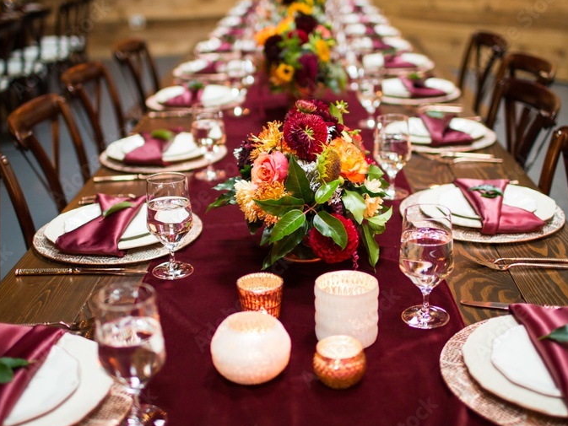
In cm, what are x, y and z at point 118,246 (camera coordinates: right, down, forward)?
(-34, 7, 150)

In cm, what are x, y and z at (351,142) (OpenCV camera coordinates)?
(13, -13, 139)

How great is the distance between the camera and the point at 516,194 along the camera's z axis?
5.61 feet

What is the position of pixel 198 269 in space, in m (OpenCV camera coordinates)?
(-0.17, 0.11, 1.45)

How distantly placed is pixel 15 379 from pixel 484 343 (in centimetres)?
69

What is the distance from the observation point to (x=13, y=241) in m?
3.50

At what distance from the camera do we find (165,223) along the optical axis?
1.33 m

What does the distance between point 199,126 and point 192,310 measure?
81cm

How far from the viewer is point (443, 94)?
112 inches

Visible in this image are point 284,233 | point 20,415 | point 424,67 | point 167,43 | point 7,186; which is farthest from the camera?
point 167,43

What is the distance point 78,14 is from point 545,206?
19.5ft

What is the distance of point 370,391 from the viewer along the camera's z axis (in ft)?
3.48

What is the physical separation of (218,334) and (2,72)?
4234mm

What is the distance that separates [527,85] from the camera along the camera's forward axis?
2.49 m

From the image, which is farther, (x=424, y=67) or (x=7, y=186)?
(x=424, y=67)

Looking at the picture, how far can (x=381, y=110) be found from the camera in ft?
8.92

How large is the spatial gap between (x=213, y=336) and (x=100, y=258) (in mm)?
404

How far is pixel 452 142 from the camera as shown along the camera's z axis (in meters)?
2.21

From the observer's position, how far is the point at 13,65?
560cm

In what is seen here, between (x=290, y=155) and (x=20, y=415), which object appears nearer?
(x=20, y=415)

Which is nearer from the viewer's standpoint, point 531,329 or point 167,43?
point 531,329

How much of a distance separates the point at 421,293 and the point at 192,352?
44 centimetres

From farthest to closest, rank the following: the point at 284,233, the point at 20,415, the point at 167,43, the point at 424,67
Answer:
the point at 167,43, the point at 424,67, the point at 284,233, the point at 20,415
